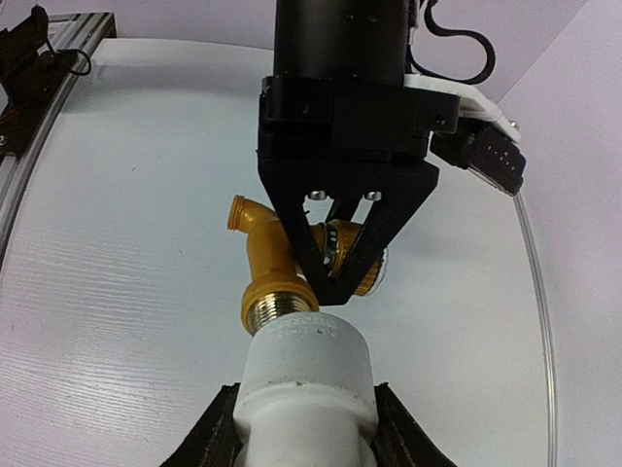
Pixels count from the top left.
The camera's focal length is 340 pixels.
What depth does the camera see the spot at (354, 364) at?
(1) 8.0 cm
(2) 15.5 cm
1

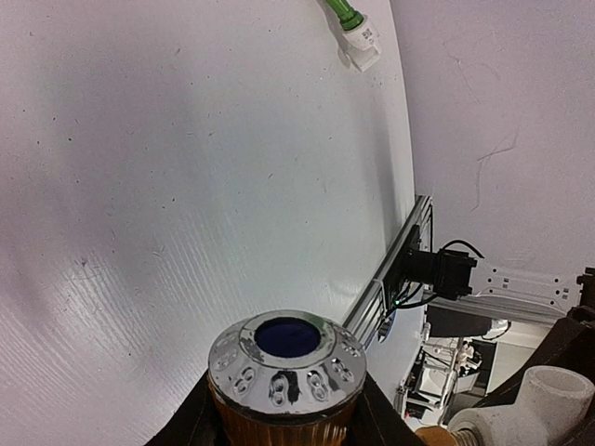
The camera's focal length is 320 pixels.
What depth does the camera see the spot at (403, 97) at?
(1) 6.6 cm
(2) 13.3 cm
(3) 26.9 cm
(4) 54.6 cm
4

